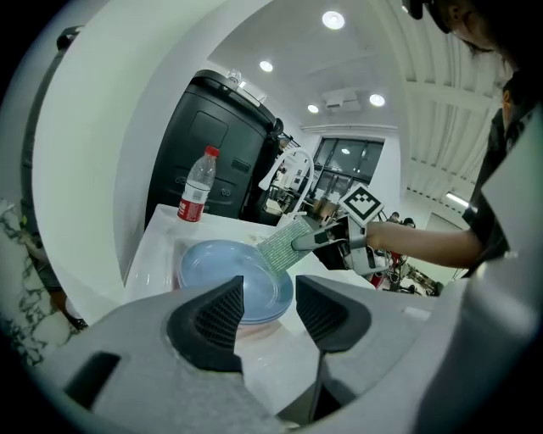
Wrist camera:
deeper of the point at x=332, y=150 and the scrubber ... point at x=332, y=150
